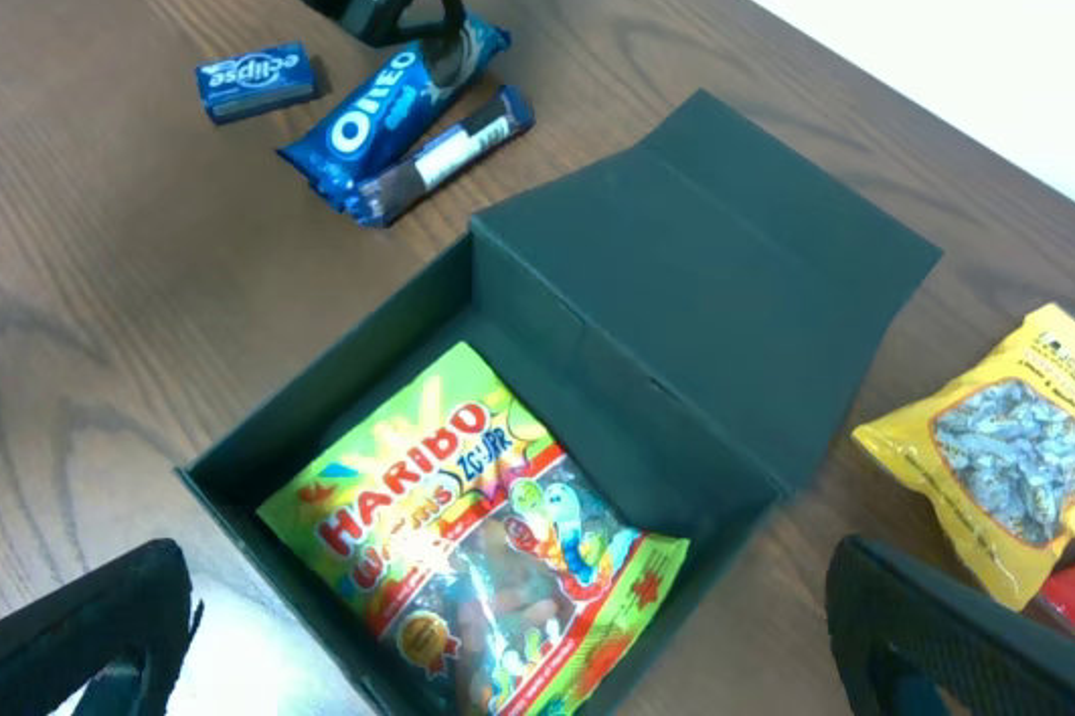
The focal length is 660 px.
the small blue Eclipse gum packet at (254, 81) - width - 0.04 m
